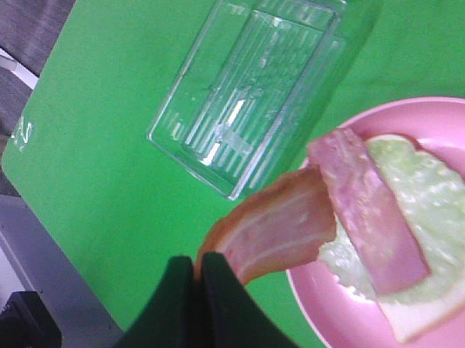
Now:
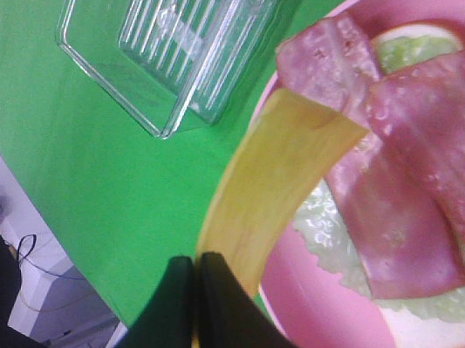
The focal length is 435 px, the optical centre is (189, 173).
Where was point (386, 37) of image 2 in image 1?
[372, 140]
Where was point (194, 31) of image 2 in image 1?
[241, 137]
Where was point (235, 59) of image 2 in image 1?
[270, 156]
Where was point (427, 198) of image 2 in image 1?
[404, 226]
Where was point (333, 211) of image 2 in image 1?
[347, 243]
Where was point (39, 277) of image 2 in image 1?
out of view
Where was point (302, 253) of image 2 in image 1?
[324, 278]
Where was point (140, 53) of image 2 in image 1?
[196, 152]
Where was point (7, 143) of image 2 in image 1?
[59, 222]
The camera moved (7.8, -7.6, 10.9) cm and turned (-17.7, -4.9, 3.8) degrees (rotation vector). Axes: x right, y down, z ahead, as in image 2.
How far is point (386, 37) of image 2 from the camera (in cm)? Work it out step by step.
Match in image 1: (372, 140)
Lens distortion: small
Corrected for the turn = (372, 140) rotated by (17.7, 4.9, -3.8) degrees = (428, -23)
Parallax in y = -23 − 37 = -60 px
Pixels from centre = -23 − 173 = -196 px
Depth = (focal length × move down − pixels from centre × move ahead) / parallax = (435 × (-7.6) − (-196) × 10.9) / (-60) = (-3306 − (-2136.4)) / (-60) = -1169.6 / (-60) = 19.5 cm
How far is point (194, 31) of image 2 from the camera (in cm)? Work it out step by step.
Match in image 1: (241, 137)
Lens distortion: small
Corrected for the turn = (241, 137) rotated by (17.7, 4.9, -3.8) degrees = (278, -13)
Parallax in x = 278 − 194 = 84 px
Pixels from centre = 278 − 189 = 89 px
Depth = (focal length × move right − pixels from centre × move ahead) / parallax = (435 × 7.8 − 89 × 10.9) / 84 = (3393 − 970.1) / 84 = 2422.9 / 84 = 28.8 cm
